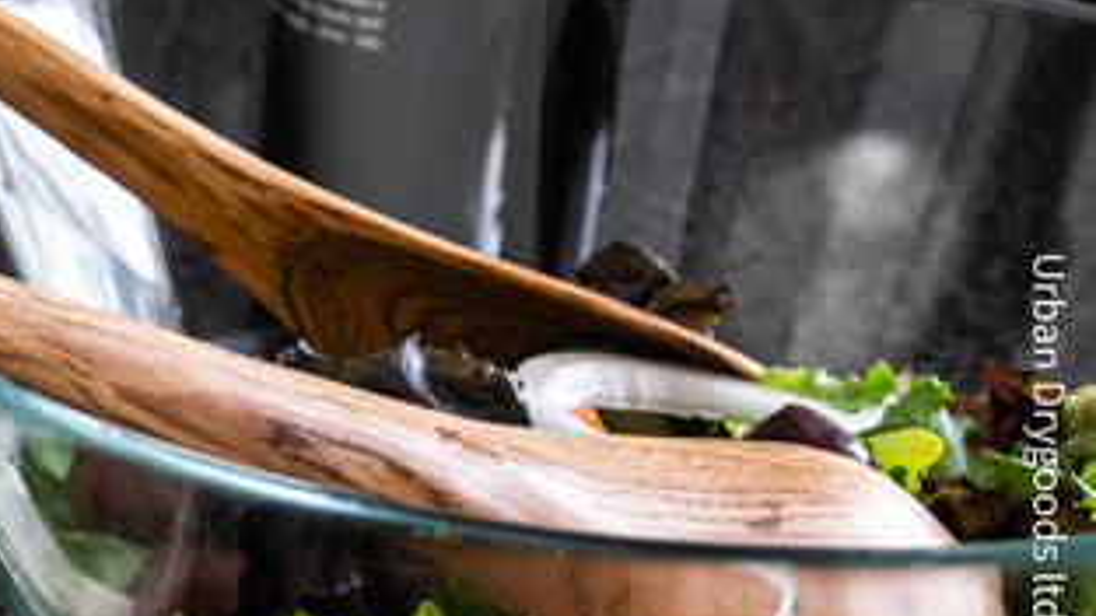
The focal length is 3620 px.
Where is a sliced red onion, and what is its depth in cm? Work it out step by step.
Location: (649, 393)
Endpoints: (512, 376), (877, 414)
Apparent size = √((877 - 512)² + (414 - 376)²) = 367 px
Real size ≈ 7.4 cm
Distance from the camera = focal length × real size / apparent size = 3620 × 7.4 / 367 = 73.0 cm
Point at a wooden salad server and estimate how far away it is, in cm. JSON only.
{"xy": [597, 603], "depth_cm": 56.9}
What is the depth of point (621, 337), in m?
0.739
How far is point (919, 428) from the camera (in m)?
0.714
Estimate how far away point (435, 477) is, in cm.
60.7
